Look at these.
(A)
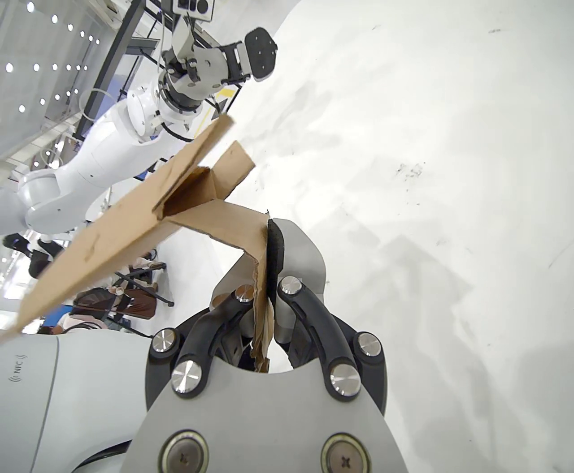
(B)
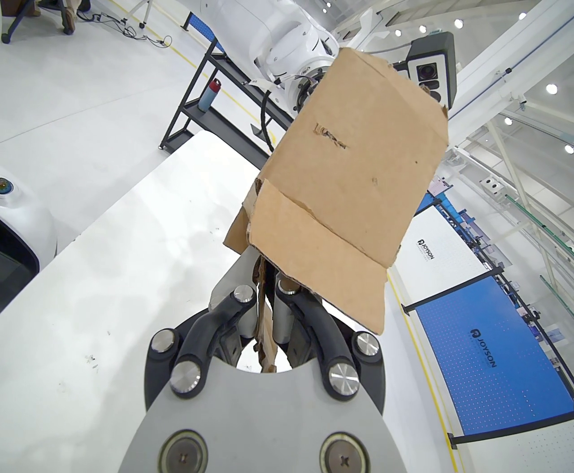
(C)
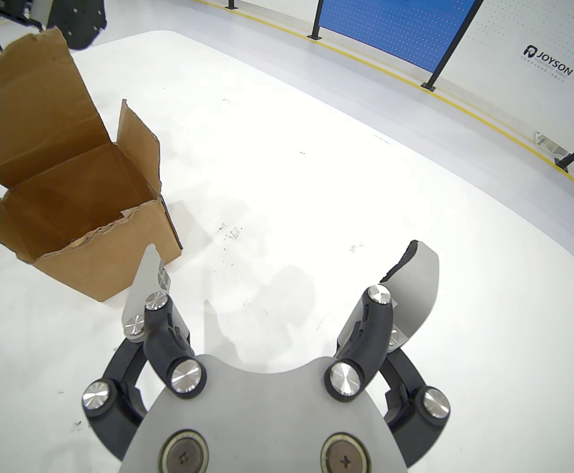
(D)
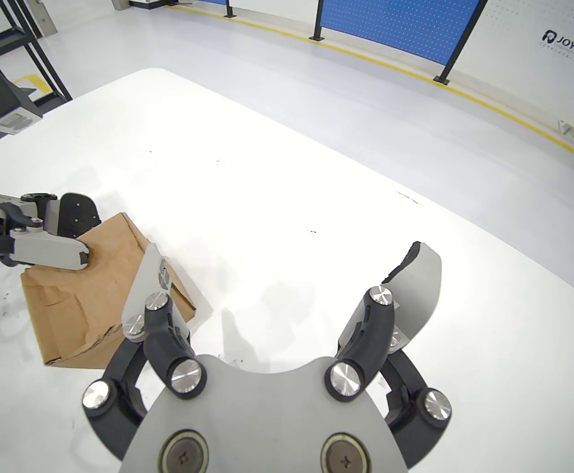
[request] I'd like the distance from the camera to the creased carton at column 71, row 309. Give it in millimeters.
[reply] Close to 147 mm.
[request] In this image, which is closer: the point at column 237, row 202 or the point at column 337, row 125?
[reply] The point at column 237, row 202, by the look of it.
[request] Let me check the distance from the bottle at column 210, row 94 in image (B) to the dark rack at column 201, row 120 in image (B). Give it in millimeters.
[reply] The distance is about 196 mm.
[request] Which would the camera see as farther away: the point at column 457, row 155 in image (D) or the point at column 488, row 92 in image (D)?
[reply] The point at column 488, row 92 in image (D) is more distant.
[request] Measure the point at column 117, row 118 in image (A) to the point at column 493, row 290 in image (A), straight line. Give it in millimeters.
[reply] The distance is about 534 mm.
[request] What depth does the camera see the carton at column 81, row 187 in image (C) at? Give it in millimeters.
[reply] Maybe 181 mm.
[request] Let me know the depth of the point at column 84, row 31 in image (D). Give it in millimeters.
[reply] Somewhere near 2544 mm.
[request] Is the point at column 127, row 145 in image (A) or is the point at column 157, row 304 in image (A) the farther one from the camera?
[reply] I'd go with the point at column 157, row 304 in image (A).
